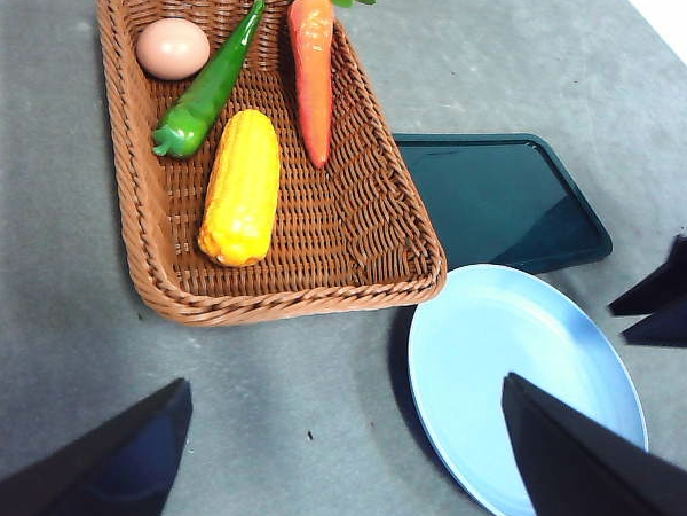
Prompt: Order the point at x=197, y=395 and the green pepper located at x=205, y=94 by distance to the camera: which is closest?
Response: point at x=197, y=395

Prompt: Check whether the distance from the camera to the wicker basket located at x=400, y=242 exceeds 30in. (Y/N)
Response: N.

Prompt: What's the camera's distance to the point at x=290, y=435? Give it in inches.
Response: 12

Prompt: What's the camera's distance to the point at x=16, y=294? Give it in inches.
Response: 12

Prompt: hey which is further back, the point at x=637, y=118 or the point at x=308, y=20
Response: point at x=637, y=118

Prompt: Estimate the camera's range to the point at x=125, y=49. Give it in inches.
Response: 14

